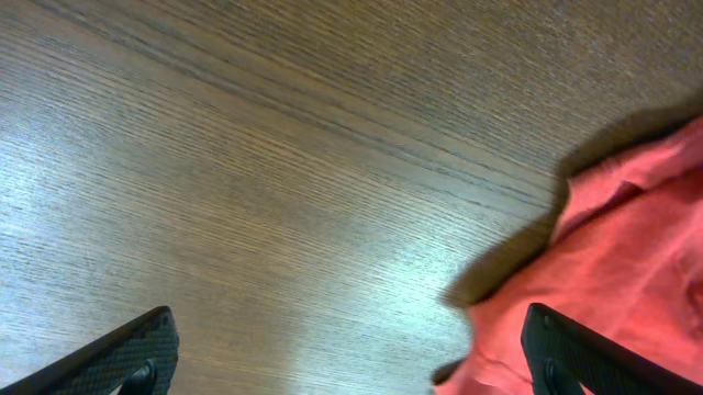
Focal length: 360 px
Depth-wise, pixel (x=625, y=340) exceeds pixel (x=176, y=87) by 72mm.
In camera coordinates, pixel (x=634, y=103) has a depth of 175mm.
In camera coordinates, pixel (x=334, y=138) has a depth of 169mm.
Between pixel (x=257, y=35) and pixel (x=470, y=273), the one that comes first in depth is pixel (x=257, y=35).
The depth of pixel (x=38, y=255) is 184mm.
